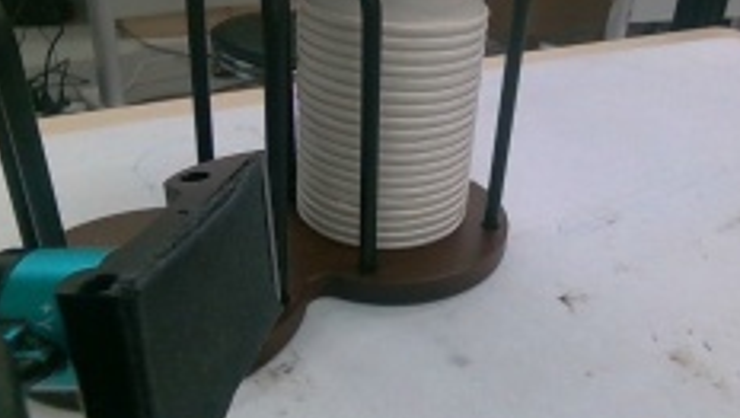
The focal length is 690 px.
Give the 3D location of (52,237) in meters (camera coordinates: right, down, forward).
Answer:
(-0.086, 0.008, 0.207)

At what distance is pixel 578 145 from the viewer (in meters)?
0.417

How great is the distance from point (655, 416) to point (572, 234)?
0.379 ft

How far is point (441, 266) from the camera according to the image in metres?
0.283

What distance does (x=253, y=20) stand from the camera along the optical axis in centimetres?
134.0

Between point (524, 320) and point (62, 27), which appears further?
point (62, 27)

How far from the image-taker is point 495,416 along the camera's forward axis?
0.228 meters

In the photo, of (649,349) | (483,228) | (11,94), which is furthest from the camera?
(483,228)

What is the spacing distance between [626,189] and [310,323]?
0.652ft

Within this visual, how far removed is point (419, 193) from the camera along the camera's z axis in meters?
0.281

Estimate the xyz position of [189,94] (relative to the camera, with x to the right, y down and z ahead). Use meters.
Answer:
(-0.523, -0.343, 2.145)

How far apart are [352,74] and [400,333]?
0.098 meters

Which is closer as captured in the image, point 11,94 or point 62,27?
point 11,94

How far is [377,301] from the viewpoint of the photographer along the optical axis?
276 millimetres

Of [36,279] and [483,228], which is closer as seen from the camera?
[36,279]

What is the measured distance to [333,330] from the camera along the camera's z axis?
10.42 inches

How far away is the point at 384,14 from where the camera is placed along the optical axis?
244mm

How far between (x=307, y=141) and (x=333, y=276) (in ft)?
0.182

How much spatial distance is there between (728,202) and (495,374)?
20.2cm

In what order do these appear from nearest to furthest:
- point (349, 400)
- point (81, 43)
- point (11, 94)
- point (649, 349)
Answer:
point (11, 94) → point (349, 400) → point (649, 349) → point (81, 43)

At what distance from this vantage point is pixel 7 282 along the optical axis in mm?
83

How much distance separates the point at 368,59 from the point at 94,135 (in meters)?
0.228

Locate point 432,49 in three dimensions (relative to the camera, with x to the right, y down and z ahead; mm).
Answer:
(23, -58, 251)
